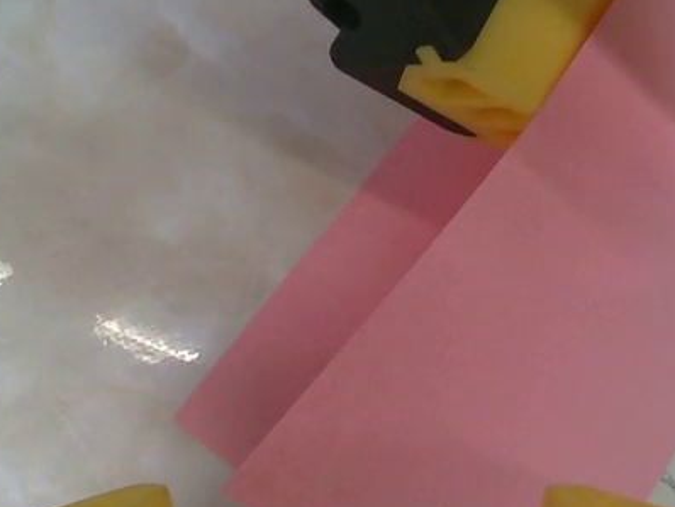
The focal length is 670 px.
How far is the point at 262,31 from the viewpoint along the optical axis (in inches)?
6.13

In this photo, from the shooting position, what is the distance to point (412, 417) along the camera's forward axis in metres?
0.143

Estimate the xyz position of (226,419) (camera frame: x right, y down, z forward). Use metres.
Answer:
(-0.023, 0.035, 0.139)

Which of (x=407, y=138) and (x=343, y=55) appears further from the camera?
(x=407, y=138)

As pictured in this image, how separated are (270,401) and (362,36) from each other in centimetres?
7.9

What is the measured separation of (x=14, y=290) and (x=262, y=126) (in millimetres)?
63

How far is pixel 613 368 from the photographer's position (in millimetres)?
150

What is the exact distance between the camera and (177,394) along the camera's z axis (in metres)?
0.139

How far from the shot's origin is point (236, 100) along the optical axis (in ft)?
0.498

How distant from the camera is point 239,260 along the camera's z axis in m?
0.146

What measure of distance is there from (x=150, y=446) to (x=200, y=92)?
0.077 metres

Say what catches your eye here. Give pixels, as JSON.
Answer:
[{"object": "sheet", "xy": [558, 328]}]

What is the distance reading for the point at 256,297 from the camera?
0.145 meters

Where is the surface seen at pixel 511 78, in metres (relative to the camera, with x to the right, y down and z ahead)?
(0.026, -0.026, 0.098)

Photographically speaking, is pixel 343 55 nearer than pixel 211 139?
Yes

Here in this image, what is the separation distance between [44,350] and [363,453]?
0.226ft

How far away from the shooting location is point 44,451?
0.436ft

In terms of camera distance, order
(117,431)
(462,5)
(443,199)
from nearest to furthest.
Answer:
(462,5), (117,431), (443,199)
